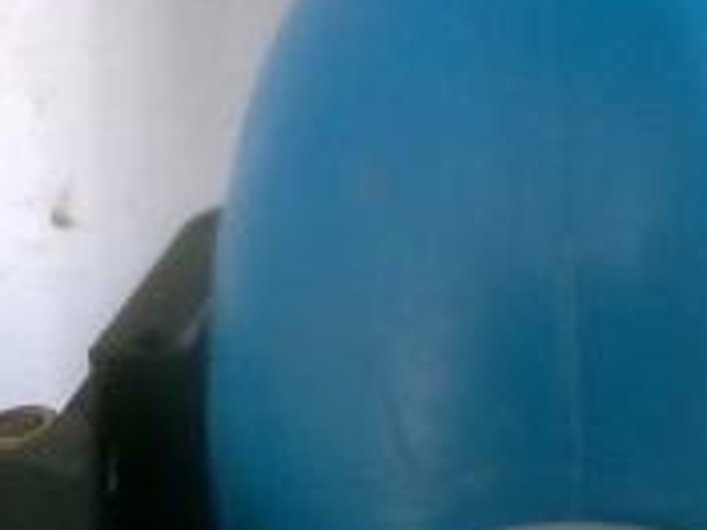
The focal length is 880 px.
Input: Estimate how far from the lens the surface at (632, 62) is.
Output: About 7.0 centimeters.
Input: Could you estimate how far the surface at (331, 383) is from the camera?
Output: That's 6.8 centimeters.
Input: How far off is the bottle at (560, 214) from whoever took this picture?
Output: Approximately 6.7 centimeters.
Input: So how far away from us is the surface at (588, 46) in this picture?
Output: Around 7.1 centimeters.
